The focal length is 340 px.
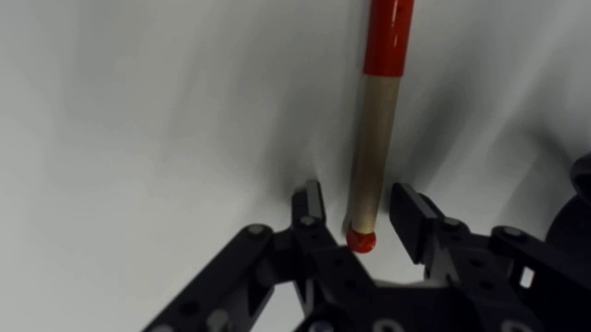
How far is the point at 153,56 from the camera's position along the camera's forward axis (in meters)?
0.147

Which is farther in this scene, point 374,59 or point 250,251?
point 374,59

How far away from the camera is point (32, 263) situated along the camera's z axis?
6.97 inches

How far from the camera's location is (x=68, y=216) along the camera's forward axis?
169mm

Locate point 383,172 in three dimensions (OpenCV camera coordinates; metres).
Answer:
(0.042, 0.003, 0.161)

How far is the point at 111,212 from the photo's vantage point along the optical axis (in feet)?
0.557

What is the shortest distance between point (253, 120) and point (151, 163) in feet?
0.176

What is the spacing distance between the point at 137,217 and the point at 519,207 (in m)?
0.197

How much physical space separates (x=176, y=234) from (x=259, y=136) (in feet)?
0.222

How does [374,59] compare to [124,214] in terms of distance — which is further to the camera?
[124,214]

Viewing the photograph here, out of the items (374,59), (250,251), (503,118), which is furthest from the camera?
(503,118)

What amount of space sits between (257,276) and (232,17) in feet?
0.346

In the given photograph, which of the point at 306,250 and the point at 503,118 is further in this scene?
the point at 503,118

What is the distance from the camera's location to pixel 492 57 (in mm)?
153

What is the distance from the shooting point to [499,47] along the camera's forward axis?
0.152 m

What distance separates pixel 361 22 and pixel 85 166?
0.472 feet

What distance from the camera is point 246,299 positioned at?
102 millimetres

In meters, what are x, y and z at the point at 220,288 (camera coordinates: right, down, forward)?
(-0.020, 0.033, 0.092)

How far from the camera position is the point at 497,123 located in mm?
163

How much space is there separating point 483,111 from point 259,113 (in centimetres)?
10.6

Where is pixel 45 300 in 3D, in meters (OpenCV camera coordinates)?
(-0.136, 0.073, 0.185)

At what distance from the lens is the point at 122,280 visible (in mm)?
182

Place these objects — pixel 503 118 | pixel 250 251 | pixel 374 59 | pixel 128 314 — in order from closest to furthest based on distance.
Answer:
pixel 250 251, pixel 374 59, pixel 503 118, pixel 128 314
